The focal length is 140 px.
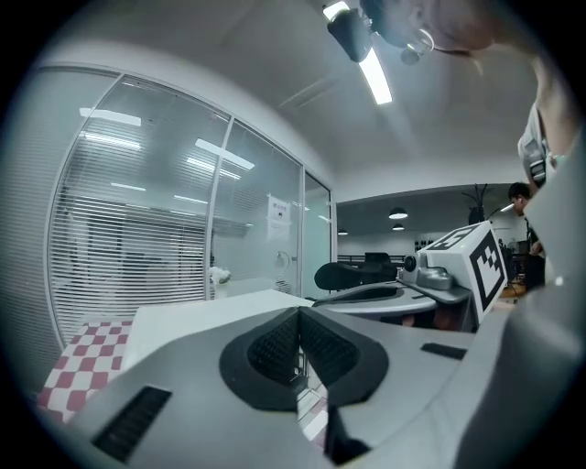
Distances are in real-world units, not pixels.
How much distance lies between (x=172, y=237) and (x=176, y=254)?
4.18 inches

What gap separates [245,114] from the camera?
1129 mm

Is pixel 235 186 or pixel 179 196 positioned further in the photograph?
pixel 235 186

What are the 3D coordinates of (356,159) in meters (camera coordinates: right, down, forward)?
(1.247, -1.526, 2.444)

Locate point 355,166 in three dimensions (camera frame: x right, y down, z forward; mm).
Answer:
(1212, -1377, 2447)

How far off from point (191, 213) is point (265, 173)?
81.9 cm

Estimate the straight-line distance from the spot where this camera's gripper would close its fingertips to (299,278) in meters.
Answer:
1.63

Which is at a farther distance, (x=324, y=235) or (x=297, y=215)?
(x=324, y=235)

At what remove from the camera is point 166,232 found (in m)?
0.67

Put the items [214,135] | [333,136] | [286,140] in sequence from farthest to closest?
[333,136], [286,140], [214,135]

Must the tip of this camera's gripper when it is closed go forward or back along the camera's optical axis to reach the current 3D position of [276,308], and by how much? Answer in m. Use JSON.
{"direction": "forward", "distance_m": 0.217}

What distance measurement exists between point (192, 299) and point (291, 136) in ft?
7.03

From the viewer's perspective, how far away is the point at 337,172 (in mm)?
2677

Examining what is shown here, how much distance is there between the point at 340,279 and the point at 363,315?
18.60 inches

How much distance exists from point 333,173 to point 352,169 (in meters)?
0.40

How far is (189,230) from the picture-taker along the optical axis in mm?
789

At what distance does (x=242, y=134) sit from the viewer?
111.7cm

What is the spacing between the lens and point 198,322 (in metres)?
0.21

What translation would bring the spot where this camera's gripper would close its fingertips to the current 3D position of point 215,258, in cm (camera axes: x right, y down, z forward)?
(-58.4, 11.7, 81.1)

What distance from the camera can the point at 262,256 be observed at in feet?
4.13

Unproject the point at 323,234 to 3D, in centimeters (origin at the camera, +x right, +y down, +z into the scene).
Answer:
(49.3, -2.4, 231.1)

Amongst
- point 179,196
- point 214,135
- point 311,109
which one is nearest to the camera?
point 179,196

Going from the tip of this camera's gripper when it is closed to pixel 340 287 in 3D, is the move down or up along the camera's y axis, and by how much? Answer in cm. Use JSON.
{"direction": "down", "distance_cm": 16.6}

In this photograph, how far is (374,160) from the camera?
2.21 metres

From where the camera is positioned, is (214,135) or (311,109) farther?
(311,109)

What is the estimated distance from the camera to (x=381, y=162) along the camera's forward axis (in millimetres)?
2129

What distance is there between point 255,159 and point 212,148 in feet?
1.39
